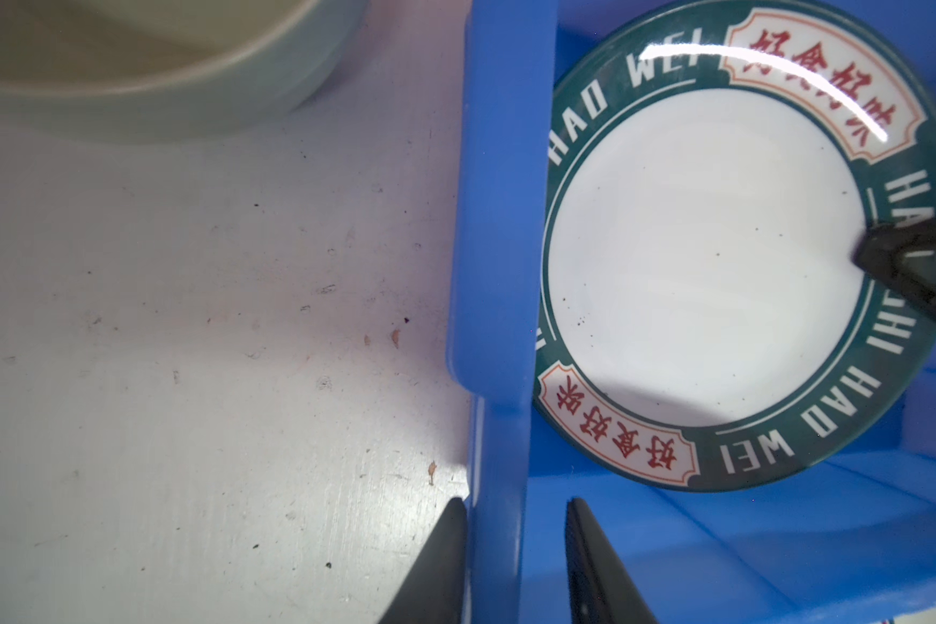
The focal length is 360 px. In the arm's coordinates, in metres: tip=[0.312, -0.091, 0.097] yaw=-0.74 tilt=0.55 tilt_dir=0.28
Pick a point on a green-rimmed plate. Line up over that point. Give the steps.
Green-rimmed plate: at (749, 135)
Where the gripper would land: (513, 525)
Error right in the image ≈ 0.118 m
Error up in the image ≈ 0.125 m
Image right, in the arm's axes = (cos(yaw), sin(yaw)) = (cos(-0.74), sin(-0.74)) = (0.738, -0.674)
Image up, in the arm's axes = (-sin(yaw), cos(yaw)) = (0.674, 0.738)
Move = error right × image right + error up × image up = 0.118 × (0.738, -0.674) + 0.125 × (0.674, 0.738) = (0.171, 0.013) m
Goal = tip + move = (0.312, -0.091) + (0.171, 0.013) = (0.483, -0.078) m
Length of the move = √(0.171² + 0.013²) = 0.171 m
Lined up already (within 0.02 m)? 0.171 ≥ 0.02, so no
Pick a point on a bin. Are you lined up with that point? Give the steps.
Bin: at (896, 530)
Where the gripper would land: (513, 525)
Error right in the image ≈ 0.179 m
Error up in the image ≈ -0.037 m
Image right, in the arm's axes = (cos(yaw), sin(yaw)) = (cos(-0.74), sin(-0.74)) = (0.738, -0.674)
Image up, in the arm's axes = (-sin(yaw), cos(yaw)) = (0.674, 0.738)
Move = error right × image right + error up × image up = 0.179 × (0.738, -0.674) + (-0.037) × (0.674, 0.738) = (0.107, -0.148) m
Goal = tip + move = (0.312, -0.091) + (0.107, -0.148) = (0.419, -0.239) m
Length of the move = √(0.107² + (-0.148)²) = 0.183 m
Lined up (within 0.02 m)? 0.183 ≥ 0.02, so no
